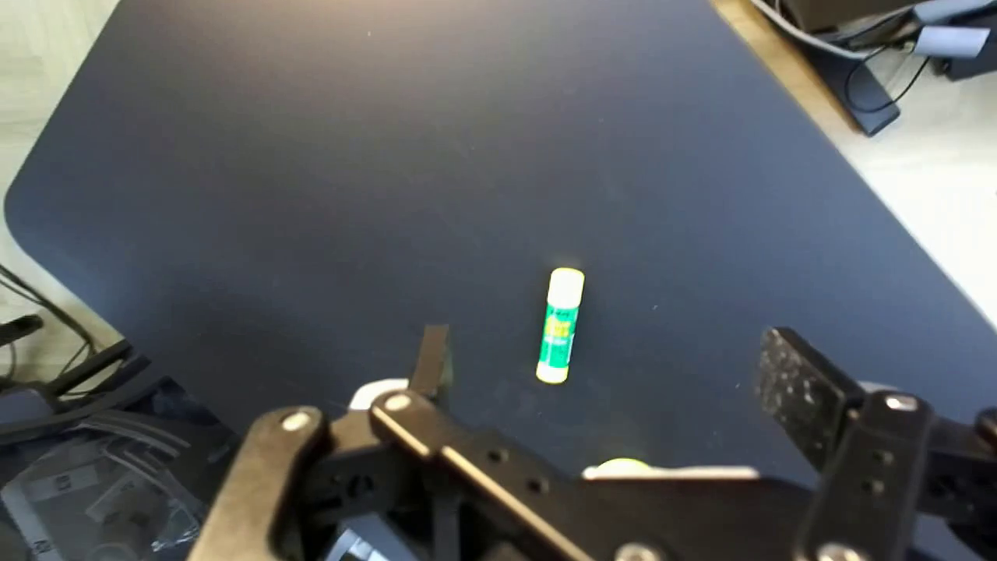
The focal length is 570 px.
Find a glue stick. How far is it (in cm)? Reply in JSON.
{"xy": [565, 277], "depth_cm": 55.3}
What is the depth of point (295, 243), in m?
0.61
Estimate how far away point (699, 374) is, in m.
0.59
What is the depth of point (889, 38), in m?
1.06
